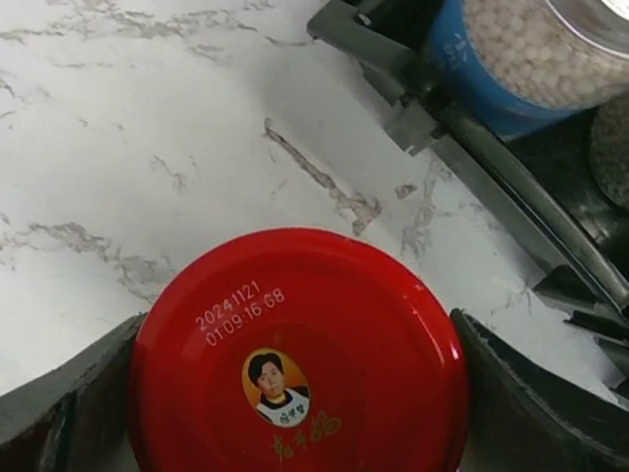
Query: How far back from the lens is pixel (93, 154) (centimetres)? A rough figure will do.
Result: Around 27 centimetres
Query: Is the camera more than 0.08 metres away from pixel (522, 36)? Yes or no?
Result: Yes
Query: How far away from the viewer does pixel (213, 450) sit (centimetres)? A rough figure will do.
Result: Around 11 centimetres
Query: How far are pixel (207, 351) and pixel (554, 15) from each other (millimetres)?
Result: Around 97 millimetres
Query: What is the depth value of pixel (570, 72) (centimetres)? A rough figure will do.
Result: Around 15 centimetres
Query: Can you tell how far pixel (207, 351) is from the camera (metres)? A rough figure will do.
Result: Around 0.12 metres
